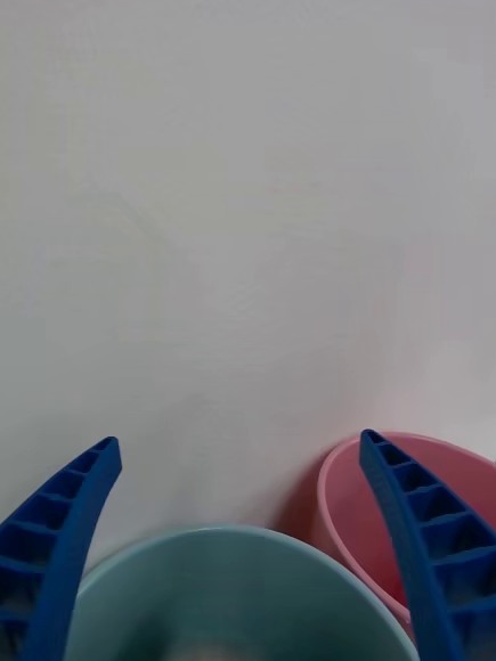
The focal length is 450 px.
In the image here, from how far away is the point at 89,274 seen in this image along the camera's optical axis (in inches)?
6.17

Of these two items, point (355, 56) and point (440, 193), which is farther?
point (440, 193)

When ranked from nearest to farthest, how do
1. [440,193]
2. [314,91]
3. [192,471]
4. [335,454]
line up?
1. [314,91]
2. [192,471]
3. [440,193]
4. [335,454]

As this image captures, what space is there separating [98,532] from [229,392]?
8.9cm

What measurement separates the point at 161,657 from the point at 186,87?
0.926ft

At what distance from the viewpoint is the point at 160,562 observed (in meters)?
0.228

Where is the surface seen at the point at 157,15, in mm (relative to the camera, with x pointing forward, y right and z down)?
(137, -28, -99)

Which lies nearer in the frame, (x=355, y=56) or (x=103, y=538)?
(x=355, y=56)

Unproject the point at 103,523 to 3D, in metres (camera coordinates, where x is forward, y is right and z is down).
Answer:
(0.209, -0.067, 0.090)

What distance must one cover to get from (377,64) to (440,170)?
3.55 inches

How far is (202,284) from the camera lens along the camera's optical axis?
0.190 meters

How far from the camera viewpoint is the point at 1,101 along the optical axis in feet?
0.396

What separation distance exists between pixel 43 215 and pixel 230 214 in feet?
0.242

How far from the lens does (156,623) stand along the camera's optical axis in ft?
0.782

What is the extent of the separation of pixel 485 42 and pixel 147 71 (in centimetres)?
21.1

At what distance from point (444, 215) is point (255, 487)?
0.212 meters

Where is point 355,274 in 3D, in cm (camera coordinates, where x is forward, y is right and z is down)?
(25.5, 6.1, -3.2)

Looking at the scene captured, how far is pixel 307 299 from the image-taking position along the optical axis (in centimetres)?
23.8

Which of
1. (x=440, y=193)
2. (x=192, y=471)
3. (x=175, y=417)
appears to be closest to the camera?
(x=175, y=417)

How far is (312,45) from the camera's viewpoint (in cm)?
17.7

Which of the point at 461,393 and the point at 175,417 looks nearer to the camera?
the point at 175,417

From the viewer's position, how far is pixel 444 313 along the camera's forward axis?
351 mm

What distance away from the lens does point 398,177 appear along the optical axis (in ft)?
0.805
